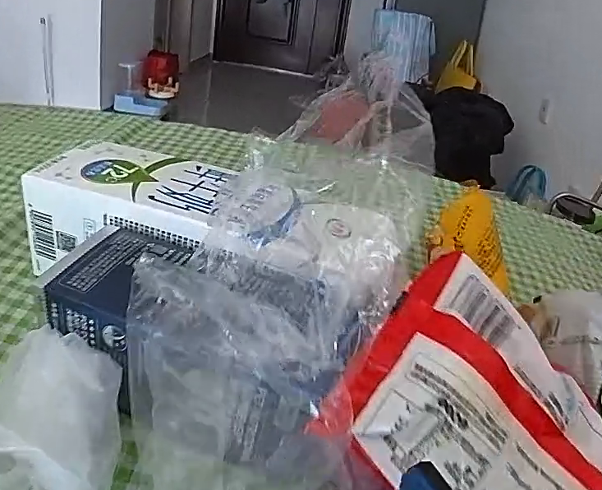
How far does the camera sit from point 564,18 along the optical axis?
155.1 centimetres

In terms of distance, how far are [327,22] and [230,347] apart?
15.581ft

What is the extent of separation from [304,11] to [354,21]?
1.511ft

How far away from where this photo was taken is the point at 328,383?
0.518 feet

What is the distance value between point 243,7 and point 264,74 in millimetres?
714

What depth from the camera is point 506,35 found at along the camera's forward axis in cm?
220.0

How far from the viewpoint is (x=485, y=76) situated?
2.47 meters

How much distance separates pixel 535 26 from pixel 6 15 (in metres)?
2.69

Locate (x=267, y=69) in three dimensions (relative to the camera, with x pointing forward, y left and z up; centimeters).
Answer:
(463.0, 25.9, 167.5)

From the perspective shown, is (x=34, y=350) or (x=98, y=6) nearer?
(x=34, y=350)

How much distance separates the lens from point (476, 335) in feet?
0.54

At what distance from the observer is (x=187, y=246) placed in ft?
0.79

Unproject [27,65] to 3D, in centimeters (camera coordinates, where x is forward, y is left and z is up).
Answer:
(250.8, 150.7, 111.3)

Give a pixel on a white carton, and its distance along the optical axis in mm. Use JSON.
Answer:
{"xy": [167, 196], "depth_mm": 252}

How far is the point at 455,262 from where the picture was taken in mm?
184

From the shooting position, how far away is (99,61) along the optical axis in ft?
8.21

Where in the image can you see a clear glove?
(45, 427)

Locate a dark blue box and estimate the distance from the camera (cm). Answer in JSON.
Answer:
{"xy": [93, 287], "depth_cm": 19.8}
